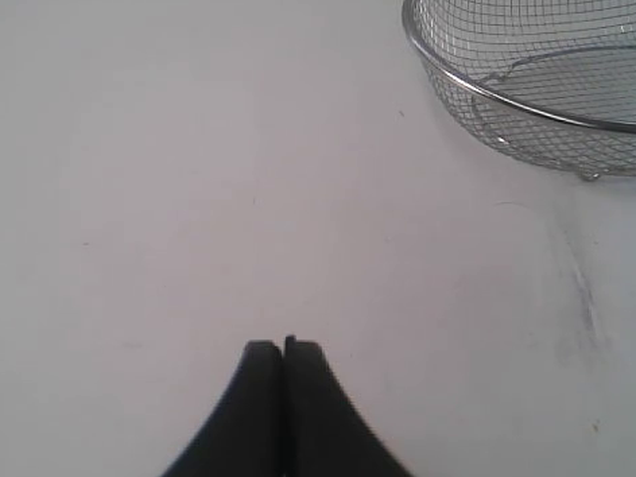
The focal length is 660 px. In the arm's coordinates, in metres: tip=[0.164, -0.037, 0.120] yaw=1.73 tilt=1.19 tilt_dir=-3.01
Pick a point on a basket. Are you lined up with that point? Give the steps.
Basket: at (571, 47)
Going straight down, the gripper lands: below the image
Offset right in the image ≈ 0.204 m
Offset up in the image ≈ 0.338 m
Image right, in the arm's axes = (cos(yaw), sin(yaw)) = (cos(1.73), sin(1.73)) = (-0.159, 0.987)
Image up, in the arm's axes = (-sin(yaw), cos(yaw)) = (-0.987, -0.159)
Move = offset right * image right + offset up * image up = 0.204 * (-0.159, 0.987) + 0.338 * (-0.987, -0.159) = (-0.366, 0.148) m
New position = tip + move = (0.164, -0.037) + (-0.366, 0.148) = (-0.202, 0.111) m
Length of the move = sqrt((-0.366)^2 + 0.148^2) = 0.395 m
Lined up (within 0.02 m)? 0.395 >= 0.02, so no
